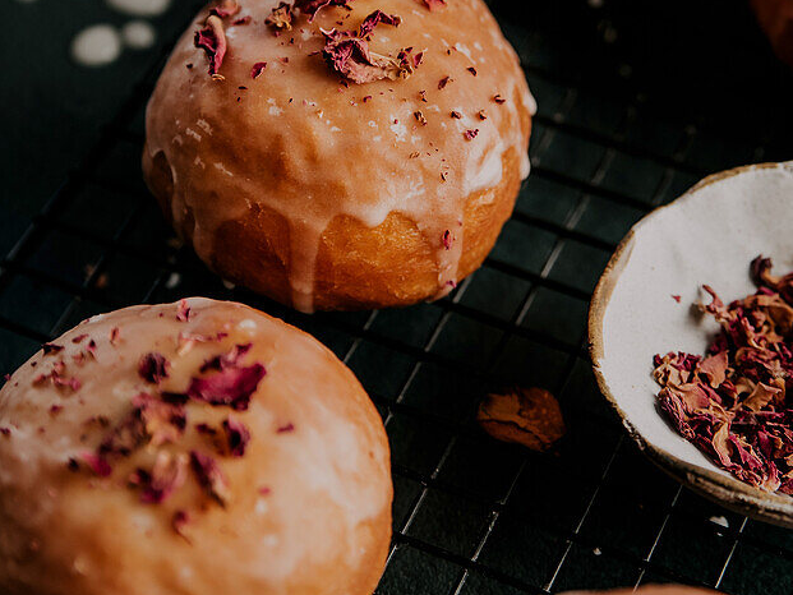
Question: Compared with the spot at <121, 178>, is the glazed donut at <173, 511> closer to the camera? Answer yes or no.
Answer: Yes

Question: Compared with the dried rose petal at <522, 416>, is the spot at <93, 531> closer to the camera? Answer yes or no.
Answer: Yes

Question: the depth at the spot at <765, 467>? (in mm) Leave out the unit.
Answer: 396

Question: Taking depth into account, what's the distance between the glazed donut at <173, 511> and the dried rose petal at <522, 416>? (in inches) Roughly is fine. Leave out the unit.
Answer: 4

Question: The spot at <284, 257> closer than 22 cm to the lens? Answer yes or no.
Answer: No

